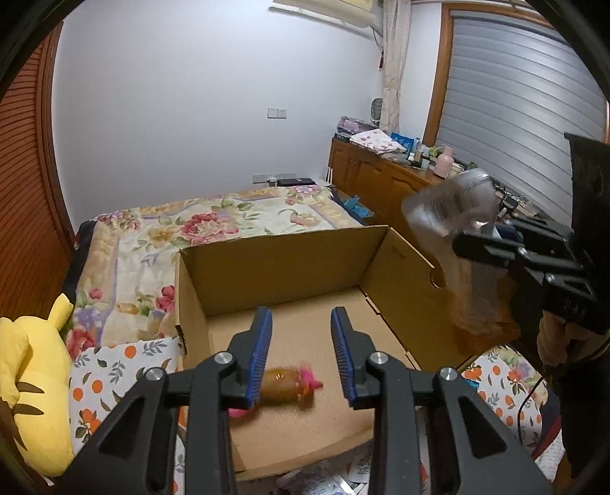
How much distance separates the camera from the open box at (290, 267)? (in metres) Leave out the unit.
0.312
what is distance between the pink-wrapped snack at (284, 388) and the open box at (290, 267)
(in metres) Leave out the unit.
0.157
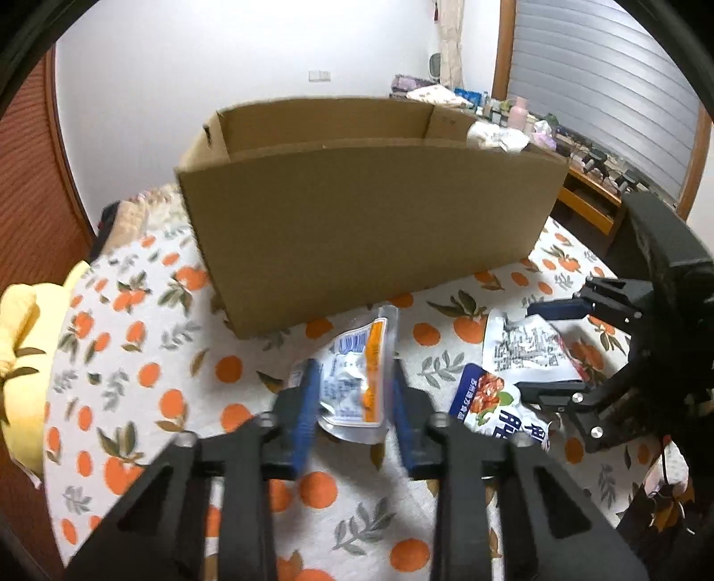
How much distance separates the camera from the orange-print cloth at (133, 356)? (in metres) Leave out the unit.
0.154
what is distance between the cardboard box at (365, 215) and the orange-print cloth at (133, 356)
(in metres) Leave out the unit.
0.195
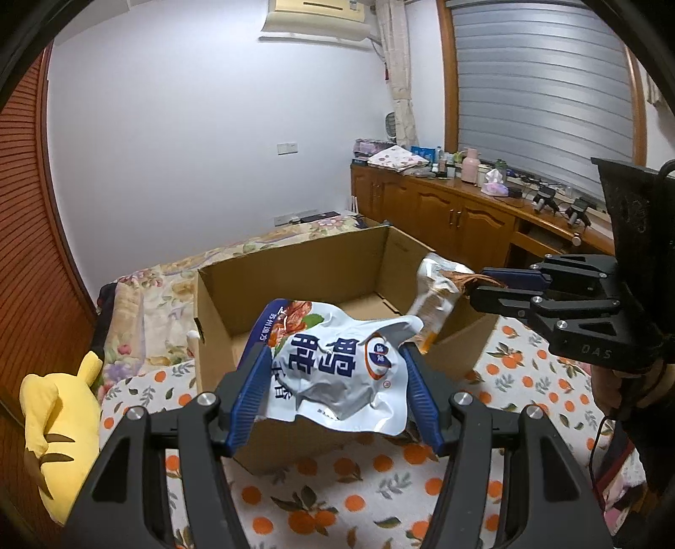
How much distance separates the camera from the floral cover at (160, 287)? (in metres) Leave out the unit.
0.940
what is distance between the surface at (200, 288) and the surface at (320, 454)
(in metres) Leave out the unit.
0.228
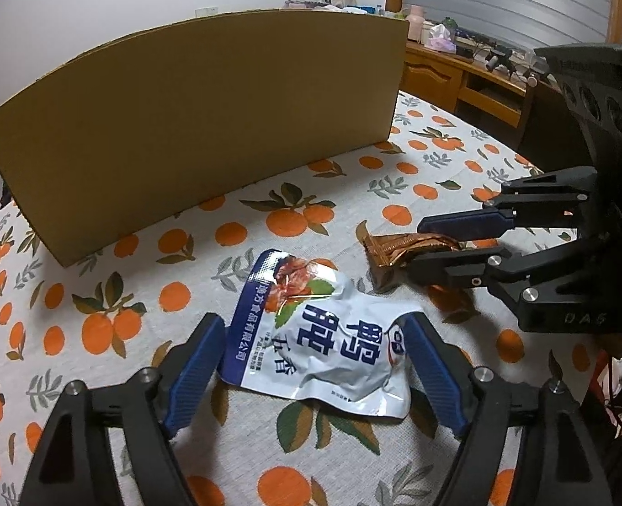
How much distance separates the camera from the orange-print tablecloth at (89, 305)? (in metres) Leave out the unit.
0.126
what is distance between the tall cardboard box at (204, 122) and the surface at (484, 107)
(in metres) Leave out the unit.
1.254
